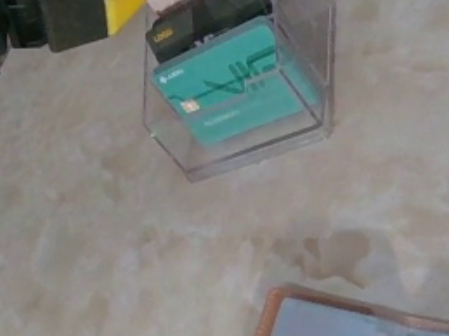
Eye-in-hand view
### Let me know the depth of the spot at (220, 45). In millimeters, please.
371mm

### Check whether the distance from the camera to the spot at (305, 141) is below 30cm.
No

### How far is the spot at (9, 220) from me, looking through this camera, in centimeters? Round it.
57cm

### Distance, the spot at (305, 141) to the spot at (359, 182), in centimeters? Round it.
5cm

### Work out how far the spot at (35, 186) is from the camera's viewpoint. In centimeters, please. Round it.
57cm

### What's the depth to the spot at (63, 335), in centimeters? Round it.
45cm

